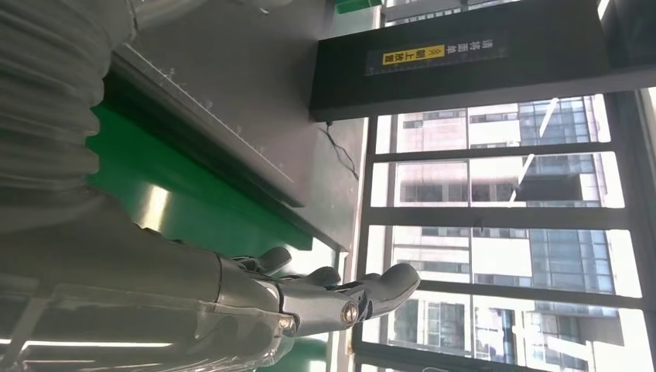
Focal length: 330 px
Q: distance between the surface at (569, 60) and the surface at (441, 92)? No need to be exact.
0.16 m

Range to the pillar at (464, 67)? No need to be exact.
0.47 m

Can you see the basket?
No

